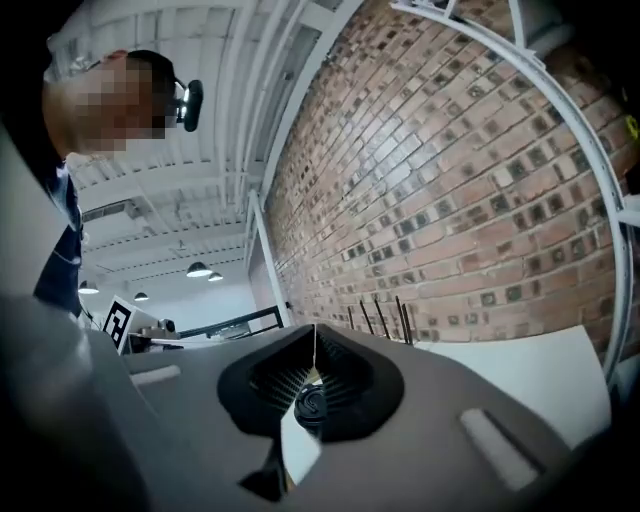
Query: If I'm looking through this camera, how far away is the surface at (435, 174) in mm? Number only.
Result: 371
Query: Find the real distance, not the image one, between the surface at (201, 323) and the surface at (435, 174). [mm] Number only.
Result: 5404
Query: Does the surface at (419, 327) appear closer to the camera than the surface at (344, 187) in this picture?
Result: Yes.
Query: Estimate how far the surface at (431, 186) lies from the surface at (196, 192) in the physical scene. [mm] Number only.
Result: 2840
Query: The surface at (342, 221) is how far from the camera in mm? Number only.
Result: 779
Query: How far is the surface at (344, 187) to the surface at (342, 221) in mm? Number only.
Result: 176
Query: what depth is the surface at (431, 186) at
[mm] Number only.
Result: 392
